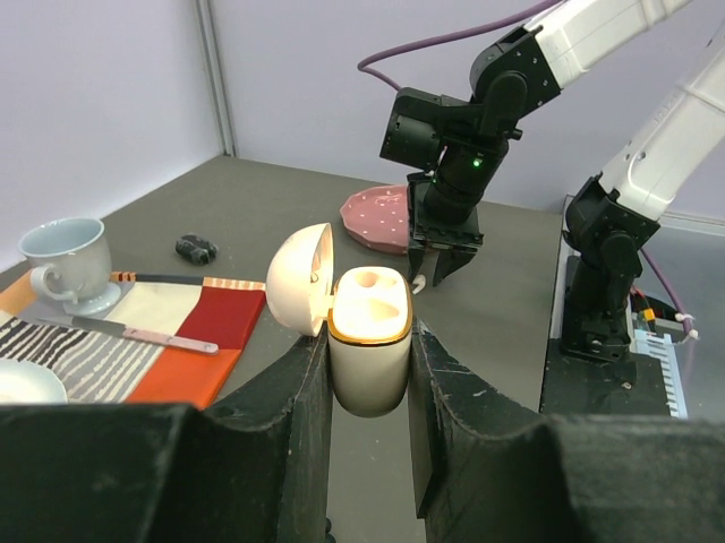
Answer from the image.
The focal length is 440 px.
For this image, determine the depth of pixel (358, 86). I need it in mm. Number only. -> 820
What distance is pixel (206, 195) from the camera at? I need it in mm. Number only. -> 799
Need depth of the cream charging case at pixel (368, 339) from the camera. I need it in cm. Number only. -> 10.9
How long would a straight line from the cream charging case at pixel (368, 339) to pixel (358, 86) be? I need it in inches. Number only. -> 31.4
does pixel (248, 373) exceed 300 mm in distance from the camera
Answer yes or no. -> Yes
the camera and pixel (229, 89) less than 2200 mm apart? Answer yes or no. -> Yes
